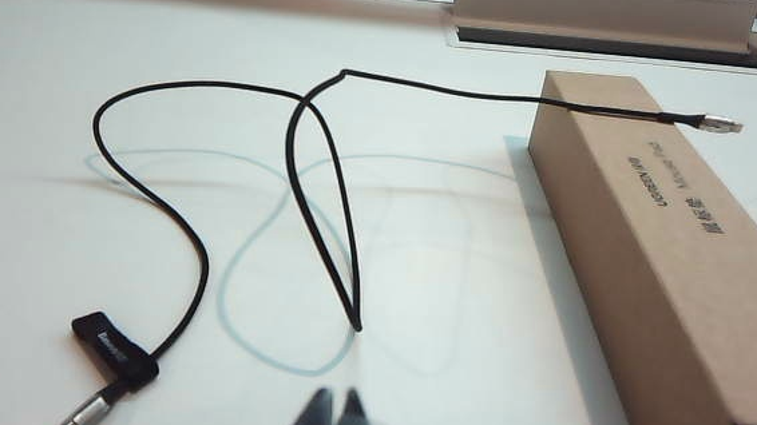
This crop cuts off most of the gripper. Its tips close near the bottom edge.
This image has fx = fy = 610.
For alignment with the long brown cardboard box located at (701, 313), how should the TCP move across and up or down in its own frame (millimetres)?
Right 126 millimetres / down 85 millimetres.
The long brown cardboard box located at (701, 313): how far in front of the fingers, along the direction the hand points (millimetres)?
116 millimetres.
